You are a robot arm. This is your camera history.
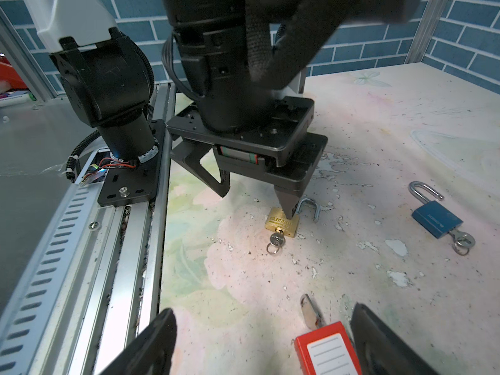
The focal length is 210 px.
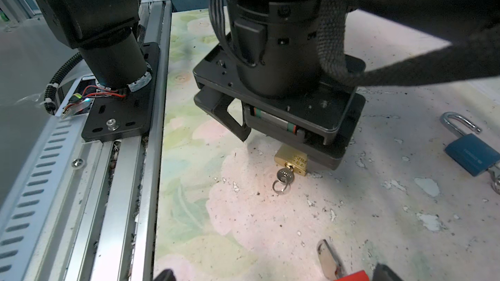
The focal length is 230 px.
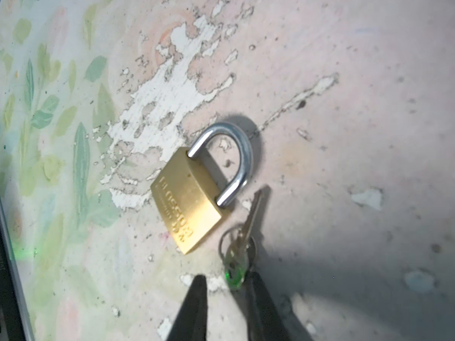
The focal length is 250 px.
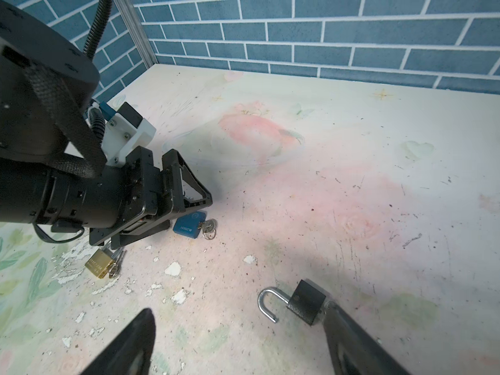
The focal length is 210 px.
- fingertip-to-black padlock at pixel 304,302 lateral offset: right: 7 cm
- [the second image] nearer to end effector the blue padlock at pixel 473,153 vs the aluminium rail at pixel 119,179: the aluminium rail
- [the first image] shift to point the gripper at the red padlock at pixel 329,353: right: 5 cm; down: 8 cm
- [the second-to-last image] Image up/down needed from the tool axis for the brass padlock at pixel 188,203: up
